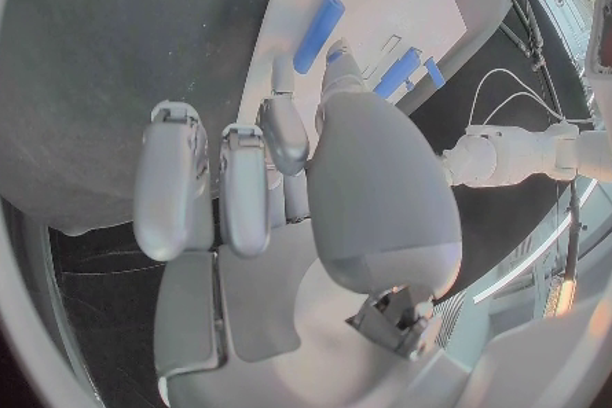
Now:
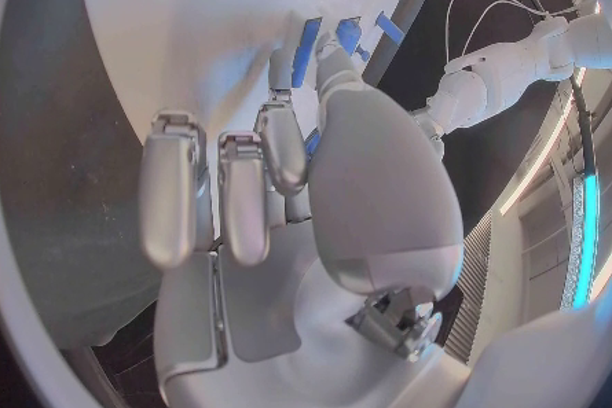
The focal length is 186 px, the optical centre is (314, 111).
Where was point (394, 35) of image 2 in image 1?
[436, 78]
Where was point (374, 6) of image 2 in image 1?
[428, 48]
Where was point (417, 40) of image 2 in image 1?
[445, 100]
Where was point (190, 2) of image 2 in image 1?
out of view
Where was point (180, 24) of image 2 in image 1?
out of view
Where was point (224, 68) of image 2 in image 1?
[342, 28]
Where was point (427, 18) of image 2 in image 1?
[459, 84]
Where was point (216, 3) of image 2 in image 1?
out of view
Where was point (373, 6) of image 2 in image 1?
[429, 47]
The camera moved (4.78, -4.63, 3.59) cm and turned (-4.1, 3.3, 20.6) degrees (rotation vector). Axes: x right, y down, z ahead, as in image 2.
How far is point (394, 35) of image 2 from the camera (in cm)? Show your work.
Same point in image 1: (436, 78)
Lens distortion: too large to triangulate
Depth by eye ≈ 23.5 cm
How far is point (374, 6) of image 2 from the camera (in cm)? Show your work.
Same point in image 1: (428, 48)
Lens distortion: too large to triangulate
Depth by eye ≈ 22.7 cm
